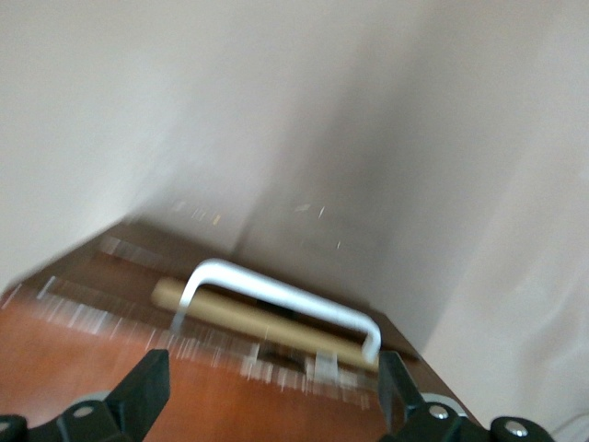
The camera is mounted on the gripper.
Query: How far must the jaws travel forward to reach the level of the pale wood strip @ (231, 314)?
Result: About 9.2cm.
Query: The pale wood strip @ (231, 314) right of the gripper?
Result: Nope.
